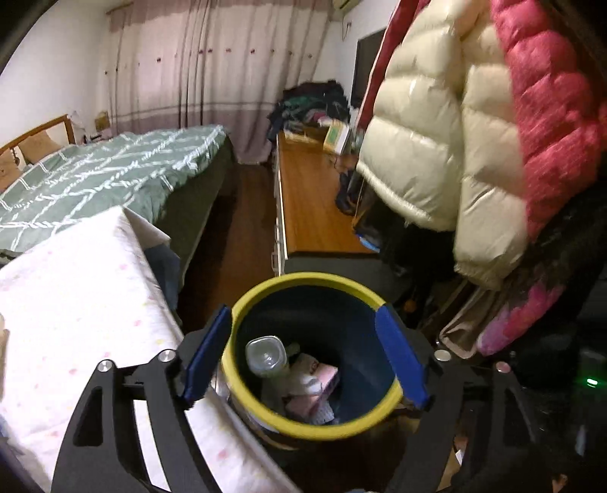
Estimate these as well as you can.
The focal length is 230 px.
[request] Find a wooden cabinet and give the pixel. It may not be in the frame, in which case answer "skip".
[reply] 311,205
